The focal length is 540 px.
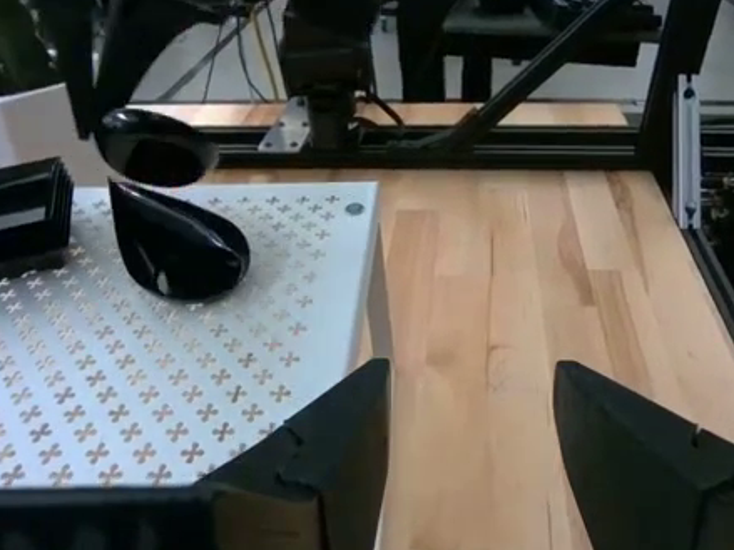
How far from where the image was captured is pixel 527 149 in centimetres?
59.6

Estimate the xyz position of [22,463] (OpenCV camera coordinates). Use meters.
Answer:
(-0.111, 0.061, 0.186)

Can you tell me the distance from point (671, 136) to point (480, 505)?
0.429 m

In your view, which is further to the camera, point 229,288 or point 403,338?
point 403,338

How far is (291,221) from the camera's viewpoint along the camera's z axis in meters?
0.280

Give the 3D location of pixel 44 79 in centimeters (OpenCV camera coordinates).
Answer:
(-29.1, -17.8, 52.6)

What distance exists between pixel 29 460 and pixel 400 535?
194 mm

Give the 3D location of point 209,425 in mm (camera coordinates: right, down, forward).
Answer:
(-53, 51, 188)

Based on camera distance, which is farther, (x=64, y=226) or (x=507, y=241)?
(x=507, y=241)

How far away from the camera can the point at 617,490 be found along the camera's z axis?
73mm

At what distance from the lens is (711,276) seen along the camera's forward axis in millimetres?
433

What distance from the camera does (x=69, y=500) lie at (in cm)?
3.8

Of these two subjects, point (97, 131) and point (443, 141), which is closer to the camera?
point (97, 131)

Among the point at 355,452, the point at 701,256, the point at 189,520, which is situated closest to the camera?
the point at 189,520

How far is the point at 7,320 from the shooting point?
24.4 centimetres

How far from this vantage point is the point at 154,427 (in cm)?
19.0

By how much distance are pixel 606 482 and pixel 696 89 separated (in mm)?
550

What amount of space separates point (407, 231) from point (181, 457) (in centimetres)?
37.4

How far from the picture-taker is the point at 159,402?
0.652 ft

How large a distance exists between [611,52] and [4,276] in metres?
0.808

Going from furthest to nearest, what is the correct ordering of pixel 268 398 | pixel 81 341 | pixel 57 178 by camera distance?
1. pixel 57 178
2. pixel 81 341
3. pixel 268 398

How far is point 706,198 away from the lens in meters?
0.596

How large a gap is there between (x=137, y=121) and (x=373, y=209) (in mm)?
113
